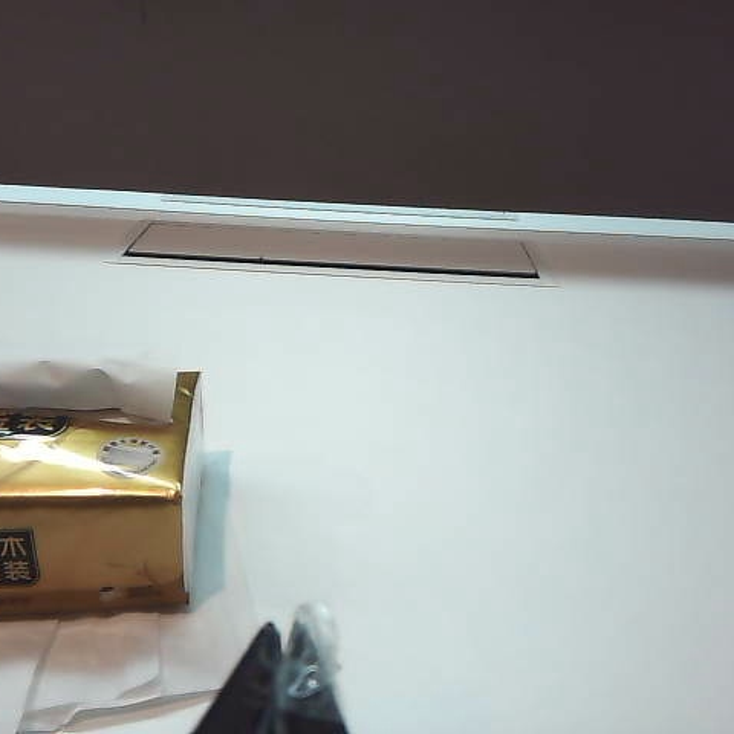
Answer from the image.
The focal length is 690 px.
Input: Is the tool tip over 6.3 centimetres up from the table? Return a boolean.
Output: True.
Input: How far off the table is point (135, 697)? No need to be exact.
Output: Approx. 0 centimetres.
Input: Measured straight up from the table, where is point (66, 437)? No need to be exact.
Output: Approx. 7 centimetres.
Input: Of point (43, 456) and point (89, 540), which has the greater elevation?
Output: Point (43, 456).
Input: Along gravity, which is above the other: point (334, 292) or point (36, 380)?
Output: Point (36, 380).
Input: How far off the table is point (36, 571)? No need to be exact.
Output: Approx. 3 centimetres.
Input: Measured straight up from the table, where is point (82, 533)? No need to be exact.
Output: Approx. 5 centimetres.
